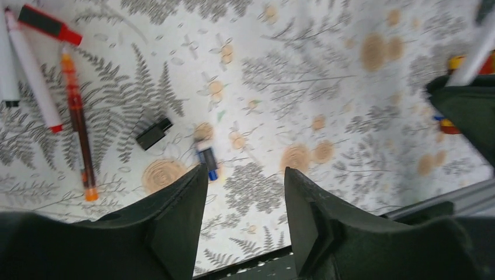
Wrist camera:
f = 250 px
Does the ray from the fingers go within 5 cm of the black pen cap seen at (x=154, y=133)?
no
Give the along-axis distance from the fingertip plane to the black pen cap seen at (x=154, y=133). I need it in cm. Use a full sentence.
The gripper's remaining advance to be level with the black pen cap seen at (x=154, y=133) is 6 cm.
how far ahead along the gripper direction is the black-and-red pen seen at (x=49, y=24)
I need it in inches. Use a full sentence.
The approach-axis offset between the TCP and the black-and-red pen seen at (x=49, y=24) is 4 in.
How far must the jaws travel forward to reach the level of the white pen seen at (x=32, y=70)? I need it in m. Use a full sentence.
The forward distance from the fingertips along the gripper's pointing direction to the white pen seen at (x=32, y=70) is 0.07 m.
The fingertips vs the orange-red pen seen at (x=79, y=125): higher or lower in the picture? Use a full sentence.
The fingertips are lower in the picture.
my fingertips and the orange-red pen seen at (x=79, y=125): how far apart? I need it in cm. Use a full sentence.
From the end effector fingertips to the orange-red pen seen at (x=79, y=125) it is 14 cm.
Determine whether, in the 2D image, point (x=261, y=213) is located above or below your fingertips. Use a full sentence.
Point (x=261, y=213) appears below the fingertips in the 2D image.
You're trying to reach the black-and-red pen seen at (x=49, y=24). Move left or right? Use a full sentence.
The lateral correction needed for the black-and-red pen seen at (x=49, y=24) is to the left.
